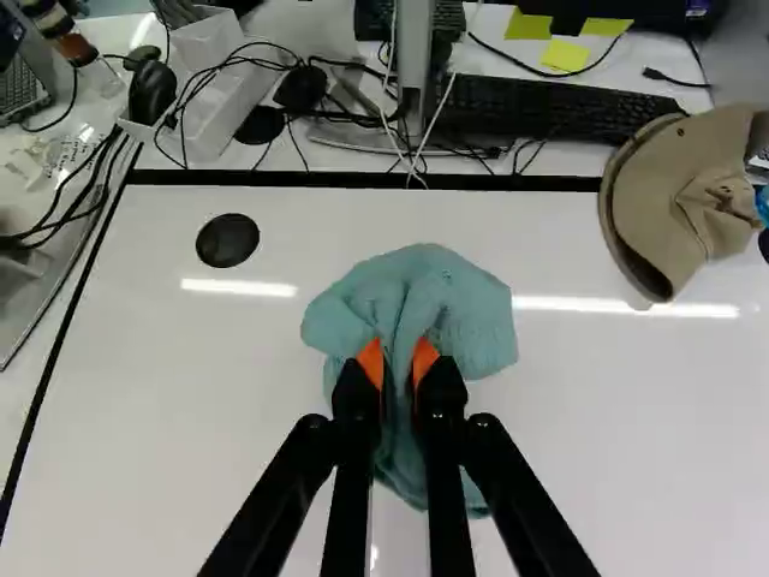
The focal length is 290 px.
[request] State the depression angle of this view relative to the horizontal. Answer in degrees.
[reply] 68
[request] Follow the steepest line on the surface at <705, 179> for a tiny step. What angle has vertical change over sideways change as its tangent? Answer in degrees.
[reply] 6
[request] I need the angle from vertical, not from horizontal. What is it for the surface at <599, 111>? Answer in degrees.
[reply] 88
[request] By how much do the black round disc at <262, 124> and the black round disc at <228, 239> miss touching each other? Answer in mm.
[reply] 130
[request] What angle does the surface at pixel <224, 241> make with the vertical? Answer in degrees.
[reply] 90
